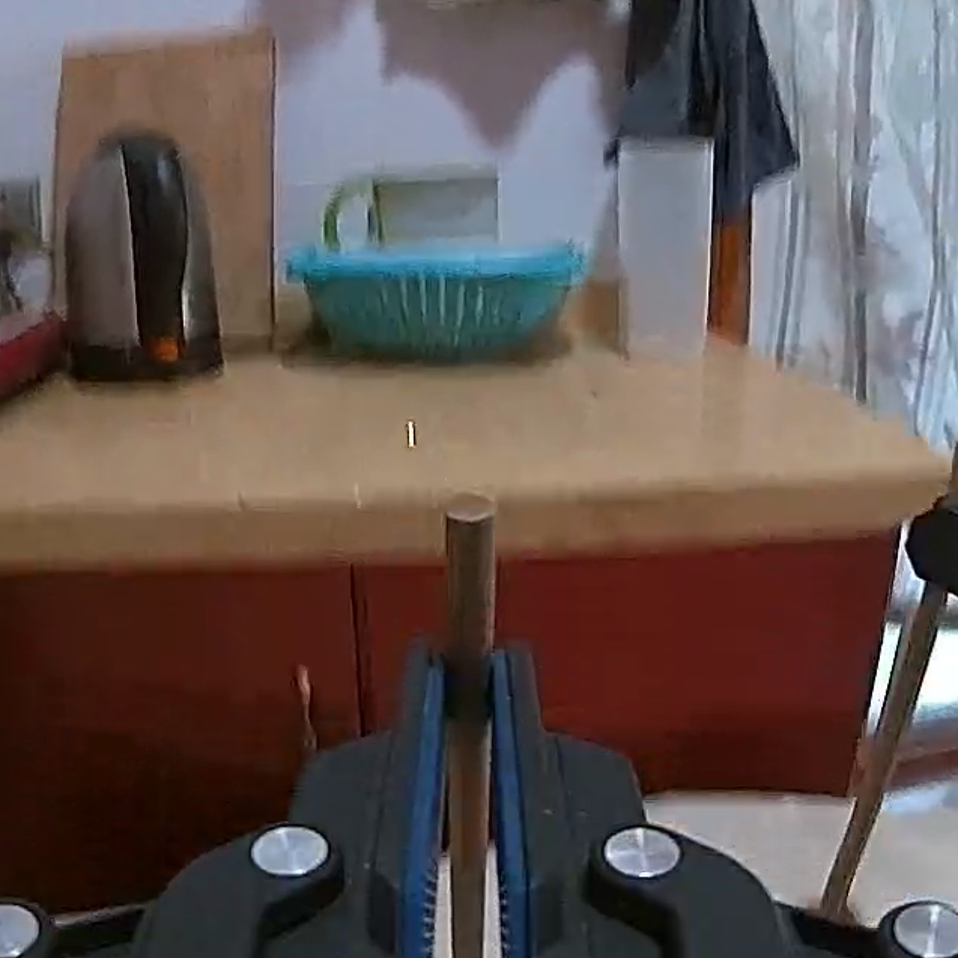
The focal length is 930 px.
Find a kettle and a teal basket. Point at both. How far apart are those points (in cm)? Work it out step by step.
Kettle: pixel (140, 291), depth ≈ 75.4 cm
Teal basket: pixel (424, 304), depth ≈ 80.3 cm
Difference in the image plane ≈ 24.3 cm
Depth difference = 80.3 − 75.4 = 4.9 cm
Distance = √(difference in the image plane² + depth difference²) = √(24.3² + 4.9²) = 24.8 cm
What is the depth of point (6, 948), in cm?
6.1
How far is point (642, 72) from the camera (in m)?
0.958
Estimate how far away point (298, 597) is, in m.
0.548
